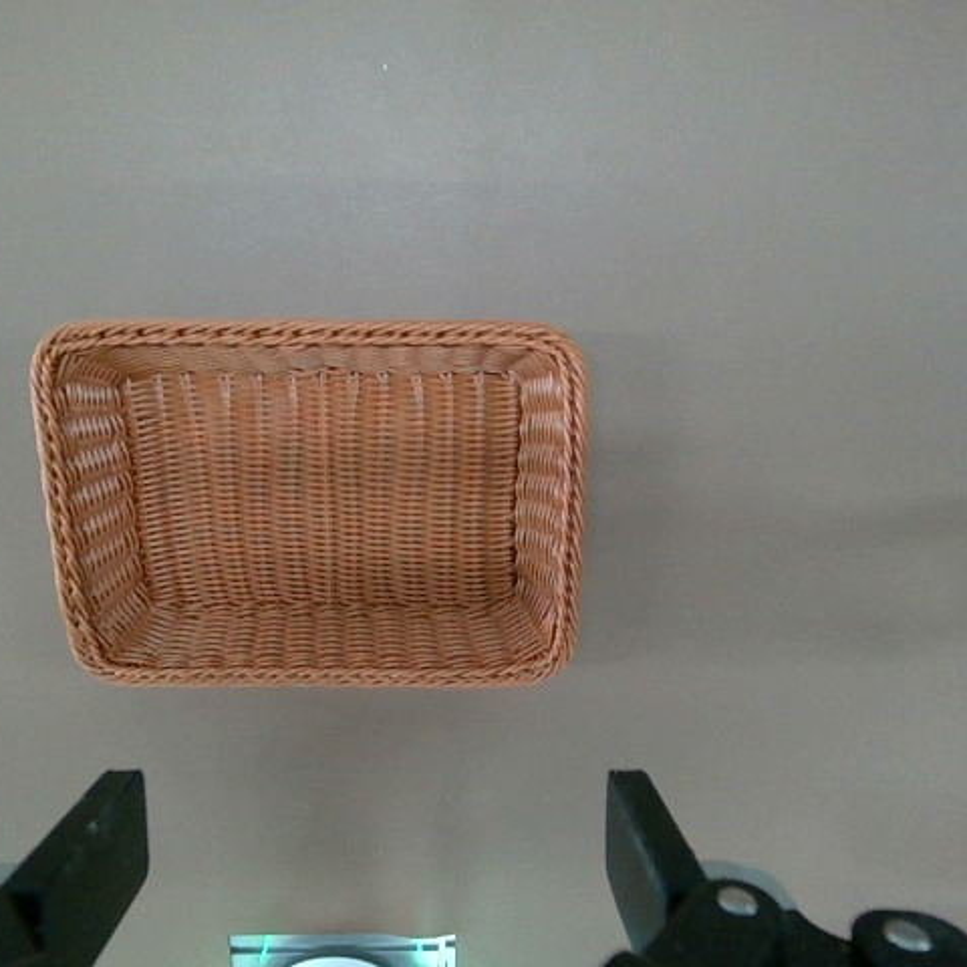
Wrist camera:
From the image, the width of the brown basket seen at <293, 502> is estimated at 24.2 cm.
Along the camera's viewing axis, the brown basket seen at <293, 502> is 55.9 cm out.
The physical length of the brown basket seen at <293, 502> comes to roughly 34.1 cm.
